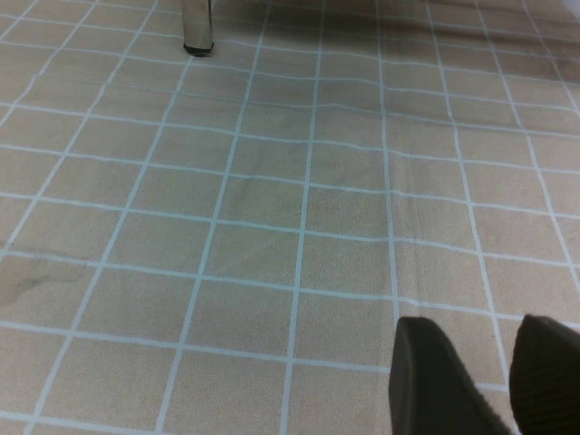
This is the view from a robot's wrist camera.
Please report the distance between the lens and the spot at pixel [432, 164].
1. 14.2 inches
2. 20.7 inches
1

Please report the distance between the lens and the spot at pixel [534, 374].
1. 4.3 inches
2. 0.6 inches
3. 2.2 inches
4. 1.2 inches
1

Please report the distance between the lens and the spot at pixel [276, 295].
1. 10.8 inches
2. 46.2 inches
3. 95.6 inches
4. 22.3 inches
1

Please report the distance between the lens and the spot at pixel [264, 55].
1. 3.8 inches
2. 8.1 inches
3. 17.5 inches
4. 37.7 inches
3

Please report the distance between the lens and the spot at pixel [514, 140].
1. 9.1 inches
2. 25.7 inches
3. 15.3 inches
3

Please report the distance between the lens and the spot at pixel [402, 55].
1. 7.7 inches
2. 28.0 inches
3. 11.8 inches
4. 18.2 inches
4

